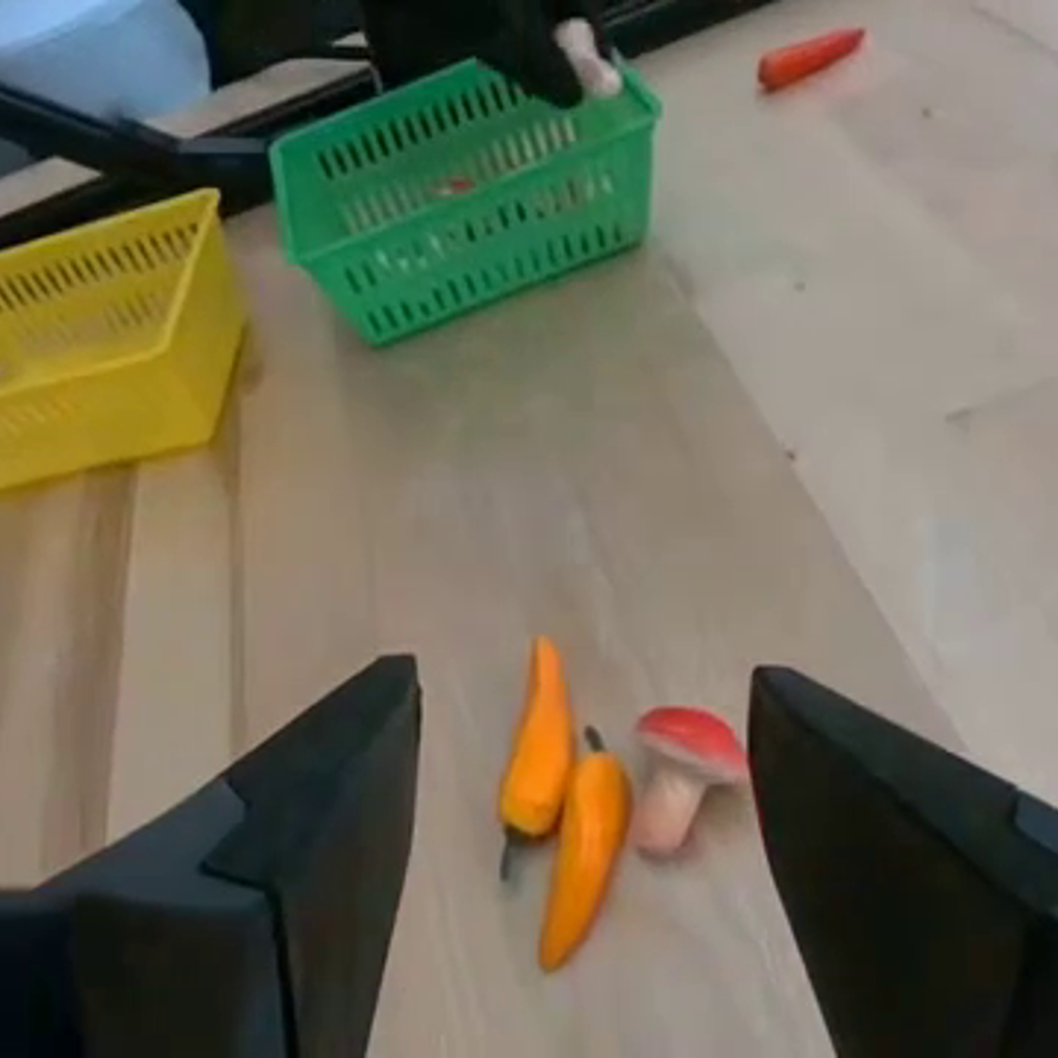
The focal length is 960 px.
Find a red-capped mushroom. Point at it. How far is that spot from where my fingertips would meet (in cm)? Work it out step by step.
Where the fingertips would meet: pixel (598, 697), depth ≈ 10.9 cm
Red-capped mushroom: pixel (692, 745), depth ≈ 22.4 cm
Ahead = object depth - fingertip depth = 22.4 - 10.9 = 11.5 cm
Right of the fingertips ≈ 3.3 cm
Down from the fingertips ≈ 3.1 cm
Straight-line distance = sqrt(ahead^2 + right^2 + down^2) = sqrt(11.5^2 + 3.3^2 + 3.1^2) = 12.4 cm
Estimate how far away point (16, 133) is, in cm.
46.5
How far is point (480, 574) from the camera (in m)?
0.31
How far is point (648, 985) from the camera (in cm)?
21.5
